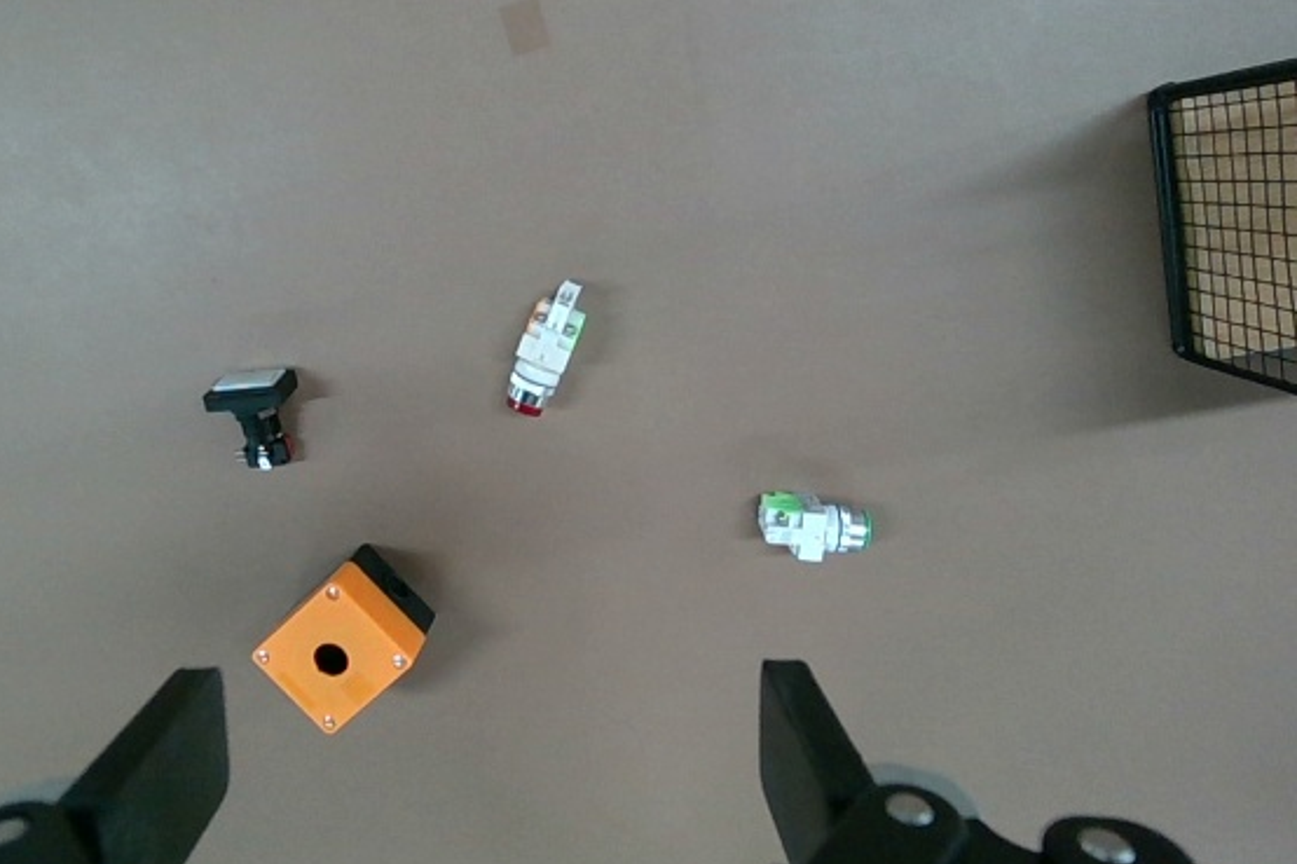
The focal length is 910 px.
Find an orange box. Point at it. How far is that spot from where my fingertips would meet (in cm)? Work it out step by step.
Where the fingertips would meet: at (498, 685), depth ≈ 16.4 cm
Orange box: at (352, 638), depth ≈ 55.1 cm
Forward = object depth - fingertip depth = 55.1 - 16.4 = 38.7 cm
Right of the fingertips ≈ -11.3 cm
Down from the fingertips ≈ 11.8 cm
Distance = sqrt(forward^2 + right^2 + down^2) = sqrt(38.7^2 + (-11.3)^2 + 11.8^2) = 42.0 cm
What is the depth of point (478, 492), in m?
0.593
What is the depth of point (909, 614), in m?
0.577
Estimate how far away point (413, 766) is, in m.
0.634
